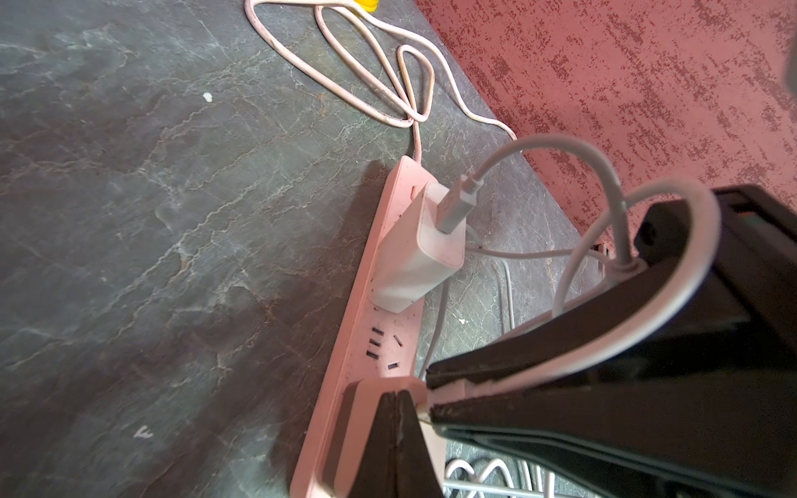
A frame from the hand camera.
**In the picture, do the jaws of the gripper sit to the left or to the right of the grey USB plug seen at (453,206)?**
left

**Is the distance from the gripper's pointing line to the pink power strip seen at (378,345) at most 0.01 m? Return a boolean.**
false

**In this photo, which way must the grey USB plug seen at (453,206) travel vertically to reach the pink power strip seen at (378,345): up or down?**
down

